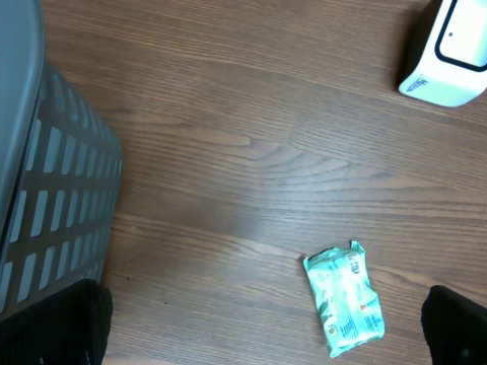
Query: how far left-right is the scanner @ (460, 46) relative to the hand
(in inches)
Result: right by 8.7
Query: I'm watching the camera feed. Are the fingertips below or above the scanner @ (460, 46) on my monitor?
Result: below
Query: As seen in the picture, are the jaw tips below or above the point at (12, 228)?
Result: below
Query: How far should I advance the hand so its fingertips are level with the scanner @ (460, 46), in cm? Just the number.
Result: 32.6
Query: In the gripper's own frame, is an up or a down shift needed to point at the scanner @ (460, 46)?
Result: up
